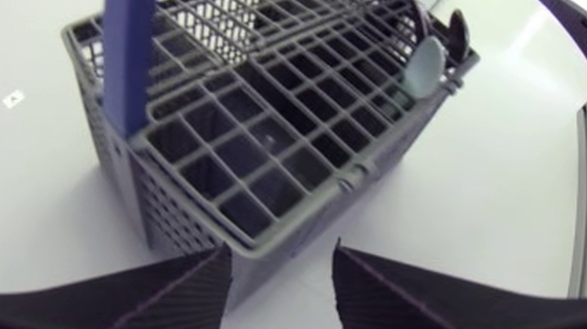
From where the camera stands, is the surface at (180, 57) or the surface at (57, 255) closer? Answer: the surface at (180, 57)
Which is the more faraway one, the surface at (252, 193) or the surface at (449, 88)? Answer: the surface at (449, 88)
depth check: the surface at (151, 290) vs the surface at (356, 81), which is farther Answer: the surface at (356, 81)
I want to know how far the surface at (410, 7) is from the camera. A rough figure will do. Answer: 24cm
Measure how far the surface at (449, 88) and the surface at (151, 290) are from each other. A rough figure will do. Answer: 20cm
If I drew a straight line from the surface at (57, 255) to the surface at (180, 57), how long would it be? A rough figure will do. Answer: 15cm
Judging from the image, how far is the surface at (356, 81) from the surface at (410, 7)? A rough figure will do. Answer: 9cm
